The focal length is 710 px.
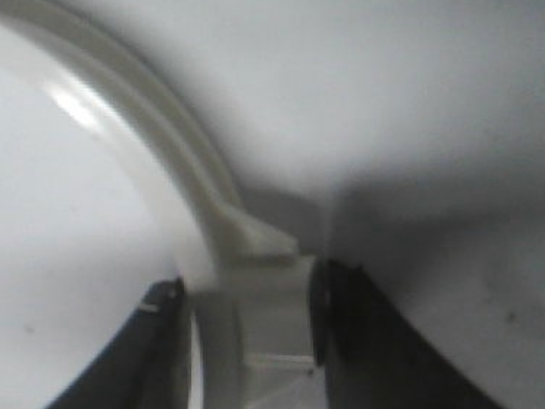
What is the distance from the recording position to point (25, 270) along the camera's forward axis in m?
0.14

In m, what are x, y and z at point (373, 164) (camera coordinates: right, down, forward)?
(0.017, -0.007, 0.119)

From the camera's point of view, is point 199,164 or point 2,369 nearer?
point 199,164

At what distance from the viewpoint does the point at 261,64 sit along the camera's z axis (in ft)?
0.39

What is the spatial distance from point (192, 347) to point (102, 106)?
0.04m

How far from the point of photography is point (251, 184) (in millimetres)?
125

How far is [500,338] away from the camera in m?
0.12

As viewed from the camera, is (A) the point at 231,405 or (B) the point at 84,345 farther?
(B) the point at 84,345

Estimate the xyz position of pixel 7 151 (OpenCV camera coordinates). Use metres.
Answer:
(-0.050, -0.010, 0.134)

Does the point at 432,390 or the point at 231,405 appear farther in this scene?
the point at 231,405

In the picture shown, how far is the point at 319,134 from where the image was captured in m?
0.12

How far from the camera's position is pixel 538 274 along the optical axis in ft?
0.39

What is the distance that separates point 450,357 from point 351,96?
4.9 centimetres

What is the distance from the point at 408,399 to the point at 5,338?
0.10 meters

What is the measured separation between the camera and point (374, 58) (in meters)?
0.11

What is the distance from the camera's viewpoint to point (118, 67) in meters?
0.12

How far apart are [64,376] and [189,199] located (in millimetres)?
60

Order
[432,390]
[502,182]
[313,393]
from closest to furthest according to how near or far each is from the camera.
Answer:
[432,390] → [502,182] → [313,393]

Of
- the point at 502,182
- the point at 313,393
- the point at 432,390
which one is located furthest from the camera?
the point at 313,393

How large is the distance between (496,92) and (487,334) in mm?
41

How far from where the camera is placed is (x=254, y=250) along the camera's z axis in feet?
0.38

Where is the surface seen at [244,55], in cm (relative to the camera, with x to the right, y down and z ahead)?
(-0.5, -2.5, 11.8)
